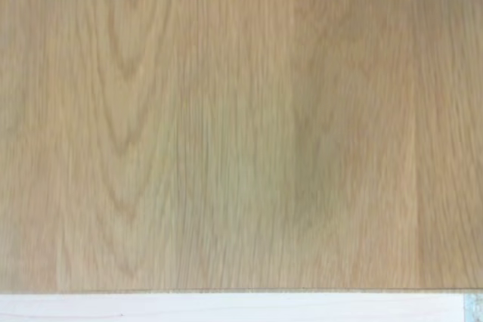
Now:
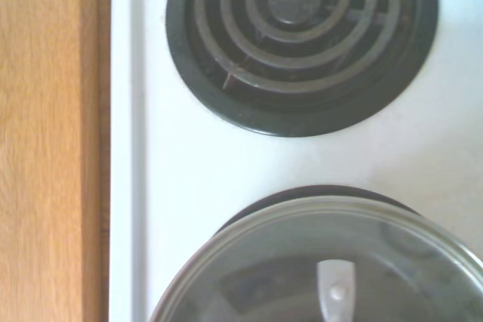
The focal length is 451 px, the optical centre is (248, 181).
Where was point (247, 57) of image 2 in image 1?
out of view
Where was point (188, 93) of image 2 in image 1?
out of view
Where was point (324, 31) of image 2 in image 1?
out of view
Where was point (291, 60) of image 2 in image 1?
out of view
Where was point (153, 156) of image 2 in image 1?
out of view
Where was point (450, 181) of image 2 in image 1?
out of view
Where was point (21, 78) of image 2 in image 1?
out of view
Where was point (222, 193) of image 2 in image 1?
out of view
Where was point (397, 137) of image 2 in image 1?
out of view
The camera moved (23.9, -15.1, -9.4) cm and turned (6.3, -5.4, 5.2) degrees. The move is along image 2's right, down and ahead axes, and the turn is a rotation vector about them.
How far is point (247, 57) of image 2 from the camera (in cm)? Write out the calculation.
In image 1: out of view, so can't triangulate
Depth by eye ≈ 32.1 cm
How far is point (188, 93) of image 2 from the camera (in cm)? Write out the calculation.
In image 1: out of view, so can't triangulate
Depth by eye ≈ 32.7 cm
